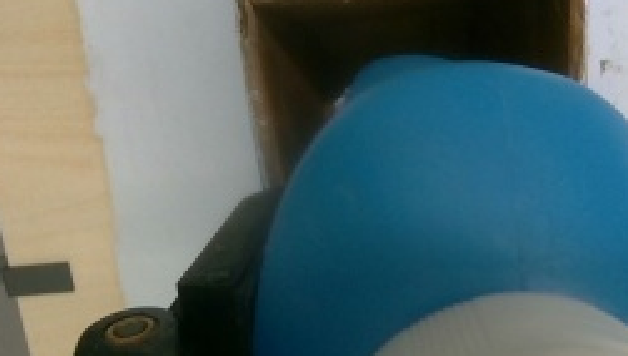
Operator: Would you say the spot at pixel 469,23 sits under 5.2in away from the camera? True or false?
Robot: False.
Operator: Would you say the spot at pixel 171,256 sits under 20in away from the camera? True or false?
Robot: True.
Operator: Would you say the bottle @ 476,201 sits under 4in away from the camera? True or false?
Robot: True.
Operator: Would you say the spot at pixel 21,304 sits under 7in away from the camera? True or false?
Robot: False.
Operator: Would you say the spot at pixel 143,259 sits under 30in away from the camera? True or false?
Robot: True.
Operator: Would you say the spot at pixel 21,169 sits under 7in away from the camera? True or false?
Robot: False.
